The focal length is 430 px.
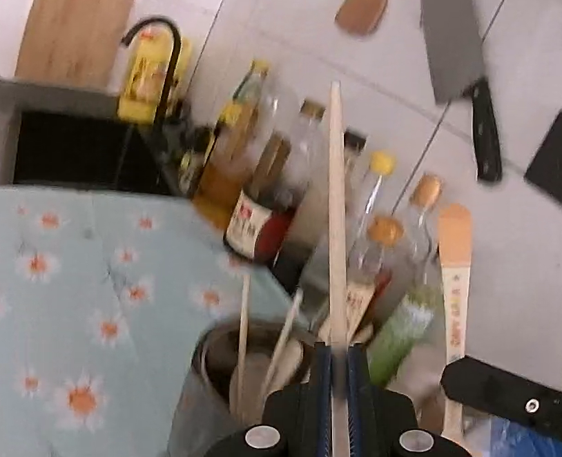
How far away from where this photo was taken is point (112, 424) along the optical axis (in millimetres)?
333

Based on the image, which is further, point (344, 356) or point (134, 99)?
point (134, 99)

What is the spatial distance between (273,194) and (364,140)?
15.8 cm

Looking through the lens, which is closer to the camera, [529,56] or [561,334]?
[561,334]

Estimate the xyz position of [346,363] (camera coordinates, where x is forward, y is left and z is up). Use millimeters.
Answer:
(116, -18, -38)

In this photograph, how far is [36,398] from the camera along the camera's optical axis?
319 millimetres

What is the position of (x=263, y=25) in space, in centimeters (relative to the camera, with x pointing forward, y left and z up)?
(84.9, 4.9, 43.6)

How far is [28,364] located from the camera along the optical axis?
0.346 m

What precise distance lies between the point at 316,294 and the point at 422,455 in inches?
19.81

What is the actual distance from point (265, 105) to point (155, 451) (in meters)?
0.527

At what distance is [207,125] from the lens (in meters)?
0.898

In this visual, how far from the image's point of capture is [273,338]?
0.291 m

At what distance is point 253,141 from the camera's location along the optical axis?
27.21 inches

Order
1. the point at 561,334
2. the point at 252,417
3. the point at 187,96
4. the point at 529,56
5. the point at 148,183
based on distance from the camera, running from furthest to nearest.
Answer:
the point at 187,96 > the point at 148,183 > the point at 529,56 > the point at 561,334 > the point at 252,417

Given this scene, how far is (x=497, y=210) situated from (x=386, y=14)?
35.1 cm

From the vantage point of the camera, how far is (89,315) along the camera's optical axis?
17.19 inches

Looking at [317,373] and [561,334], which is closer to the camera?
[317,373]

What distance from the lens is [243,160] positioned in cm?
68.9

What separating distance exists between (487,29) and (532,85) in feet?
0.334

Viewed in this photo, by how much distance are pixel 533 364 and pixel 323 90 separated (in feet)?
1.706

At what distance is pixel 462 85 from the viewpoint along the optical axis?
18.12 inches

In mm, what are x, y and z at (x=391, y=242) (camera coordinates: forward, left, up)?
(438, -116, -15)

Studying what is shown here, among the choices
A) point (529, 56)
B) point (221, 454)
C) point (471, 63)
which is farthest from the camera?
point (471, 63)
